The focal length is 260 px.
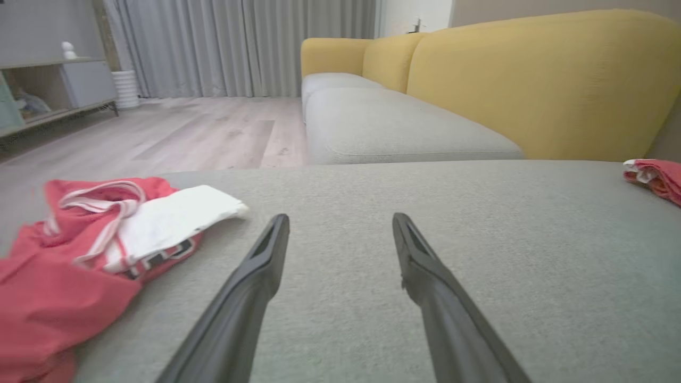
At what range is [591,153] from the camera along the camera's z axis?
0.641 metres

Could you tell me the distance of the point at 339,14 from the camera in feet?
10.437

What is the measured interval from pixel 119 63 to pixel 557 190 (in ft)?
12.023

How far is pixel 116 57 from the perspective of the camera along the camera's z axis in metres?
2.498

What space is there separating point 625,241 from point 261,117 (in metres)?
2.507

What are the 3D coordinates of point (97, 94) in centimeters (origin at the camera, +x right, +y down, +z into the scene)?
(-204.5, -91.2, 208.9)

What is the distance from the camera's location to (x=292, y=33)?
320.3cm

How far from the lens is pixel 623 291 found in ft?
0.681

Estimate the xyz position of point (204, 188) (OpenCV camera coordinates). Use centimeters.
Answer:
(-15.0, -1.6, 28.5)

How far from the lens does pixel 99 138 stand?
1791 mm

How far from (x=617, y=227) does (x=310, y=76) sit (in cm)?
259.8

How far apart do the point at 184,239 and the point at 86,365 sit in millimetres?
102

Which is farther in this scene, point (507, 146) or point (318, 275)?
point (507, 146)

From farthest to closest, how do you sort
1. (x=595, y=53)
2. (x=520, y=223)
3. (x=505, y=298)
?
(x=595, y=53)
(x=520, y=223)
(x=505, y=298)

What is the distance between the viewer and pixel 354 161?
629 mm

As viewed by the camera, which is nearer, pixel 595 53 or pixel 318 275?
pixel 318 275

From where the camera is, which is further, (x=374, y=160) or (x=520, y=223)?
(x=374, y=160)

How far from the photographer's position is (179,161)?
144.5 centimetres

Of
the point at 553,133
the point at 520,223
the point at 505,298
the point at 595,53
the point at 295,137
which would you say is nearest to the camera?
the point at 505,298

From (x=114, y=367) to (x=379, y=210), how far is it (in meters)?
0.257

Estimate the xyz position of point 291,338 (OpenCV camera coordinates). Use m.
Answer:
(-0.033, 0.091, 0.174)

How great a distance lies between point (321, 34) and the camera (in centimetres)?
325.5

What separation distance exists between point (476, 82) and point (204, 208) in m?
1.047
